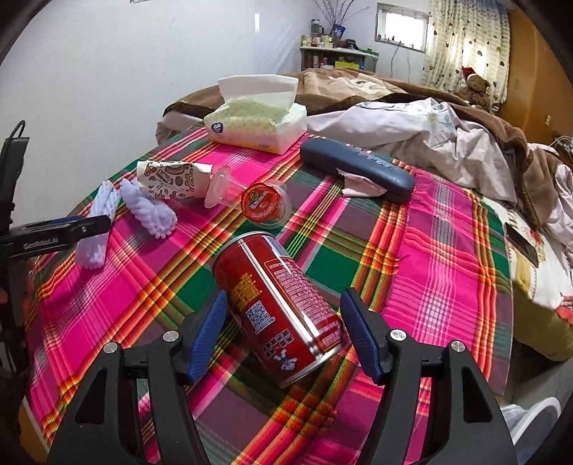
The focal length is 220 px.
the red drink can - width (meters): 0.04
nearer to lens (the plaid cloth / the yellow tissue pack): plaid cloth
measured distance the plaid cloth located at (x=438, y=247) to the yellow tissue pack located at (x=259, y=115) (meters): 0.27
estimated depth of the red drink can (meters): 0.10
